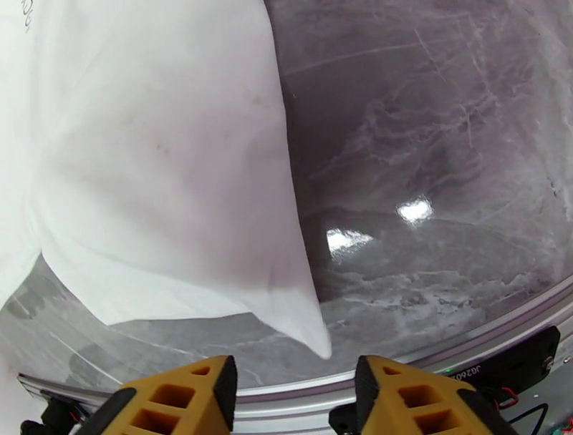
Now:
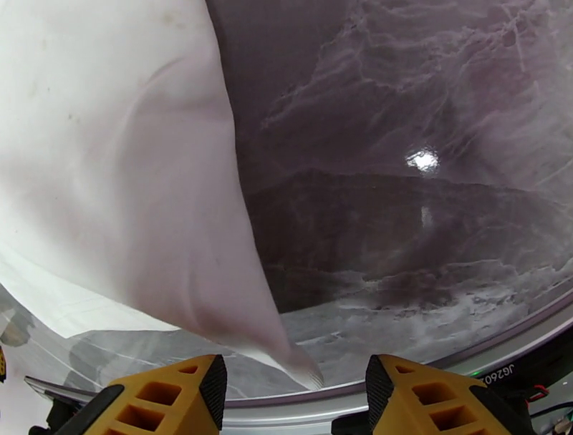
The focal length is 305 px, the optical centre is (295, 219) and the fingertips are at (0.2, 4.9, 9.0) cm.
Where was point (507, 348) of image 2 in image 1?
[475, 350]
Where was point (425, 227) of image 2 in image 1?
[403, 245]
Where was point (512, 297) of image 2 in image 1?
[470, 302]
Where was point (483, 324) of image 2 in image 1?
[448, 323]
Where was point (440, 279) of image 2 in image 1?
[414, 282]
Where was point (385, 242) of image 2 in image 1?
[378, 255]
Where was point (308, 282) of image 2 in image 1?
[326, 279]
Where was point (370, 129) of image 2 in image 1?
[372, 184]
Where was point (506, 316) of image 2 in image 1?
[467, 318]
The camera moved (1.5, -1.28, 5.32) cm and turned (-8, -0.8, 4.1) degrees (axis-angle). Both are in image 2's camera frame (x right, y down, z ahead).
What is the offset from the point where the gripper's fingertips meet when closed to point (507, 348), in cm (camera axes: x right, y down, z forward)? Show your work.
In image 1: (475, 350)
Lens distortion: too large to triangulate
Depth by eye: about 12.2 cm
Right of the camera: about 11.8 cm
Down from the camera: about 7.1 cm
From the fingertips = (right, down, depth) - fingertips = (11.8, 7.1, 12.2) - (0.2, 4.9, 9.0) = (11.6, 2.2, 3.2) cm
Between the fingers? no
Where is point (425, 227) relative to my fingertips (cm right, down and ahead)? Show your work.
In image 1: (403, 245)
Lens distortion: too large to triangulate
Depth by eye: about 8.5 cm
Right of the camera: about 3.9 cm
Down from the camera: about 0.2 cm
From the fingertips = (right, down, depth) - fingertips = (3.9, 0.2, 8.5) - (0.2, 4.9, 9.0) = (3.7, -4.7, -0.5) cm
Between the fingers? no
